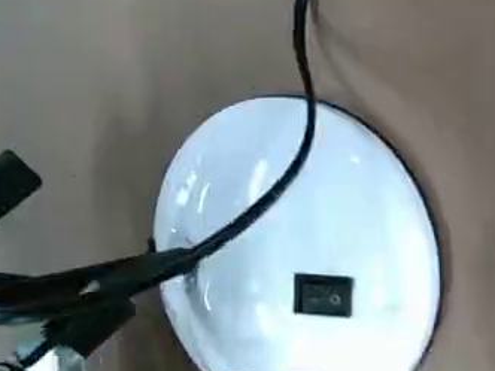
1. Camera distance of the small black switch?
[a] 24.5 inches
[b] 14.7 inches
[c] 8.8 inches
c
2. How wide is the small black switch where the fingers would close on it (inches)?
0.6 inches.
